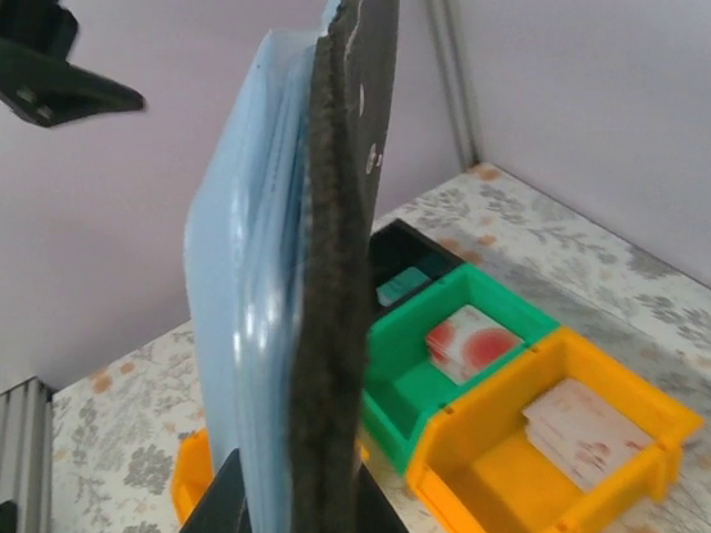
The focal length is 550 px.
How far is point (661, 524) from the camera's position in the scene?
0.42 metres

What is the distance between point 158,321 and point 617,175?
616 mm

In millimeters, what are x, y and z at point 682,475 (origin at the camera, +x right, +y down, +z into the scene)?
(246, 159, 444)

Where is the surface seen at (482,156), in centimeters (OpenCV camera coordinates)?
(18.5, -16.3, 84.8)

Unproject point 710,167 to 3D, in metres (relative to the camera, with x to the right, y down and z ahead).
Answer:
(0.296, -0.083, 0.502)

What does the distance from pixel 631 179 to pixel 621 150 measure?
3.1cm

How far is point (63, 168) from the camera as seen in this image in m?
0.63

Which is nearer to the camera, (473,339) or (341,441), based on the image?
(341,441)

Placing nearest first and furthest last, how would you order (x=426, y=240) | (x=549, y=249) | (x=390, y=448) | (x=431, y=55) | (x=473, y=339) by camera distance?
(x=390, y=448), (x=473, y=339), (x=426, y=240), (x=549, y=249), (x=431, y=55)

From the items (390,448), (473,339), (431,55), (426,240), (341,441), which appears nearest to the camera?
(341,441)

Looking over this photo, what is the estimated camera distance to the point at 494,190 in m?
0.78

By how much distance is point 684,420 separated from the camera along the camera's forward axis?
0.39 metres

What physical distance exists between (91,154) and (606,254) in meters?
0.60

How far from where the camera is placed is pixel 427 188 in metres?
0.87

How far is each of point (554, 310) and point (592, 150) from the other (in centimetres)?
17.9

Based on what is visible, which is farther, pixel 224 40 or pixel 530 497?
pixel 224 40

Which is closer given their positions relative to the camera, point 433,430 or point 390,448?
point 433,430

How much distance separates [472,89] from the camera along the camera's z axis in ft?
2.56

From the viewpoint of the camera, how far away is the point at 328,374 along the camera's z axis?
6.0 centimetres

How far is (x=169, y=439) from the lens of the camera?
0.60m

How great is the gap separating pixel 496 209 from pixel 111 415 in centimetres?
56.0

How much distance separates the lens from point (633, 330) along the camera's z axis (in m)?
0.55

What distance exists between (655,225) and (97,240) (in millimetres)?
647
